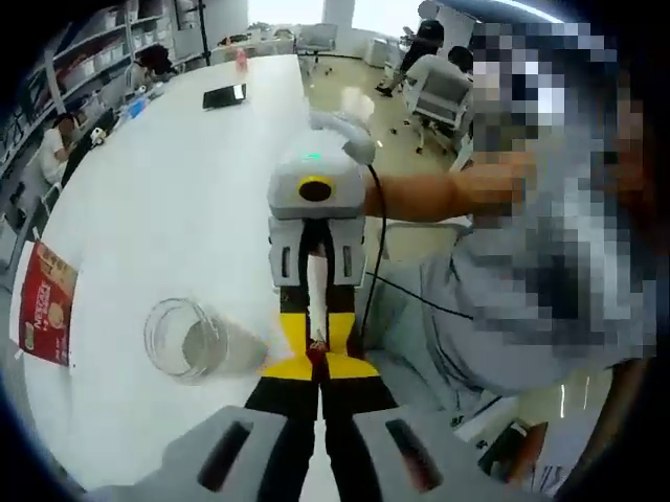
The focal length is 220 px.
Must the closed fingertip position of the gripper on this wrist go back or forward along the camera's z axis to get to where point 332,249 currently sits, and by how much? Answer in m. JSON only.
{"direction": "forward", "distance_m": 0.063}

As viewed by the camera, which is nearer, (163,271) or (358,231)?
(358,231)

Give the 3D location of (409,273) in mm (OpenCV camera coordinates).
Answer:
(179, 43, 456)

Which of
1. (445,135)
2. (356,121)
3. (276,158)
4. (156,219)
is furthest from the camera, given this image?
(445,135)

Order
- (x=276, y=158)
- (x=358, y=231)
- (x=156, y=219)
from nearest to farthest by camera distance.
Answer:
(x=358, y=231) < (x=156, y=219) < (x=276, y=158)

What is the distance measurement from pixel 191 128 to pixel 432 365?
0.914m

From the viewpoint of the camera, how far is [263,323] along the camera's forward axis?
291mm

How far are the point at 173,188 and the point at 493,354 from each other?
0.715 meters

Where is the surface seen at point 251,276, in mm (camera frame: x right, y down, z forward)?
(-116, 35, 323)

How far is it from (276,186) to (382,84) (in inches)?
154.38

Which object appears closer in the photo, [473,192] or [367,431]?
[367,431]

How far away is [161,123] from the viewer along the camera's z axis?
1.835 feet

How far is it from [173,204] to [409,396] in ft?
2.057

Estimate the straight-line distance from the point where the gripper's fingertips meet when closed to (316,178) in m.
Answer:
0.100

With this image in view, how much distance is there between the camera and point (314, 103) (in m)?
2.195

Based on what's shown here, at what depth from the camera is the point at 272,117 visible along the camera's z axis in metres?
0.551

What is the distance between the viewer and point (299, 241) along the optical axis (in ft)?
0.604

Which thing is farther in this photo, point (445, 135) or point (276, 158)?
point (445, 135)

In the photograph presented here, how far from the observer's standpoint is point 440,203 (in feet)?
1.038

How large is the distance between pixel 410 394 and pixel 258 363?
0.304 metres

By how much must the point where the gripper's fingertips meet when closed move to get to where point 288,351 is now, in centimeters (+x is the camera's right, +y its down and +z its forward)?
(-5.1, 8.3, 15.2)

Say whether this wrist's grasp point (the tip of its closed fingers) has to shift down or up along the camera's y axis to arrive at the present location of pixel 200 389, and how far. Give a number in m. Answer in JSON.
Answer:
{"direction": "down", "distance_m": 0.144}

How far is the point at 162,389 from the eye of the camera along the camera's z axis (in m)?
0.217

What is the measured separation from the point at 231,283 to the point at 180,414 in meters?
0.233

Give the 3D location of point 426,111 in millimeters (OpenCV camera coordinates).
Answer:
(857, -1230, 1478)

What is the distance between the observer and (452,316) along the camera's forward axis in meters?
0.338

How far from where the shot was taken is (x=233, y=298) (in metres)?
0.304
